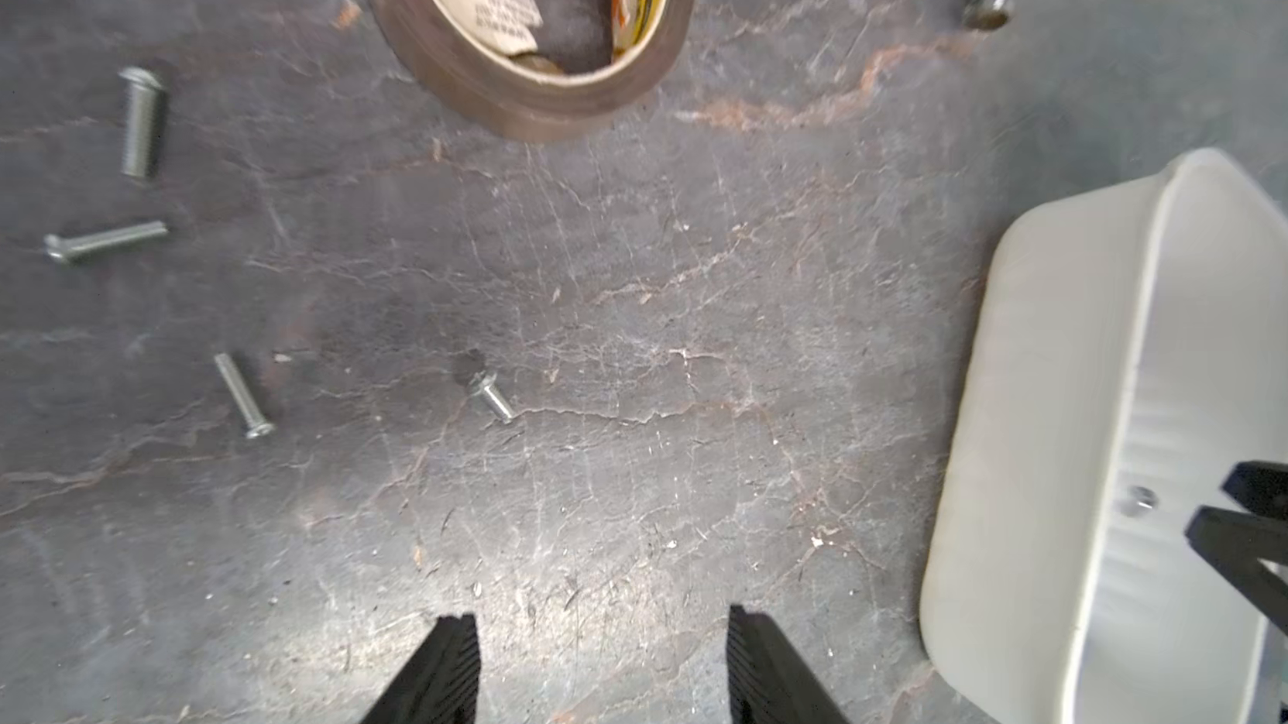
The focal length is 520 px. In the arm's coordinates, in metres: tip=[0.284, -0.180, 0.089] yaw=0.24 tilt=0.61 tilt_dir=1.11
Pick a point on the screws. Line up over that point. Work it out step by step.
Screws: at (491, 395)
Spot straight below the gripper: (498, 523)
Gap right in the picture ≈ -0.002 m
Gap up in the picture ≈ 0.039 m
Picture right, in the arm's axes = (cos(yaw), sin(yaw)) = (cos(0.24), sin(0.24)) = (0.971, 0.238)
Picture up, in the arm's axes = (-sin(yaw), cos(yaw)) = (-0.238, 0.971)
Move = gap right * picture right + gap up * picture up = -0.002 * (0.971, 0.238) + 0.039 * (-0.238, 0.971) = (-0.011, 0.037) m
Target = tip + move = (0.284, -0.180) + (-0.011, 0.037) = (0.273, -0.143) m
Distance to move = sqrt((-0.011)^2 + 0.037^2) = 0.039 m
Lined up already (within 0.02 m)? 0.039 >= 0.02, so no
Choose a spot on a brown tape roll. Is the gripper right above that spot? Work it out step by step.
Brown tape roll: at (529, 25)
Spot straight below the gripper: (498, 523)
Gap right in the picture ≈ 0.008 m
Gap up in the picture ≈ 0.142 m
Picture right, in the arm's axes = (cos(yaw), sin(yaw)) = (cos(0.24), sin(0.24)) = (0.971, 0.238)
Picture up, in the arm's axes = (-sin(yaw), cos(yaw)) = (-0.238, 0.971)
Move = gap right * picture right + gap up * picture up = 0.008 * (0.971, 0.238) + 0.142 * (-0.238, 0.971) = (-0.026, 0.140) m
Target = tip + move = (0.284, -0.180) + (-0.026, 0.140) = (0.258, -0.040) m
Distance to move = sqrt((-0.026)^2 + 0.140^2) = 0.142 m
Lined up (within 0.02 m)? 0.142 >= 0.02, so no
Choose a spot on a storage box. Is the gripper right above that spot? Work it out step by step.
Storage box: at (1051, 387)
Spot straight below the gripper: (498, 523)
Gap right in the picture ≈ 0.220 m
Gap up in the picture ≈ 0.036 m
Picture right, in the arm's axes = (cos(yaw), sin(yaw)) = (cos(0.24), sin(0.24)) = (0.971, 0.238)
Picture up, in the arm's axes = (-sin(yaw), cos(yaw)) = (-0.238, 0.971)
Move = gap right * picture right + gap up * picture up = 0.220 * (0.971, 0.238) + 0.036 * (-0.238, 0.971) = (0.205, 0.087) m
Target = tip + move = (0.284, -0.180) + (0.205, 0.087) = (0.489, -0.093) m
Distance to move = sqrt(0.205^2 + 0.087^2) = 0.223 m
Lined up (within 0.02 m)? 0.223 >= 0.02, so no
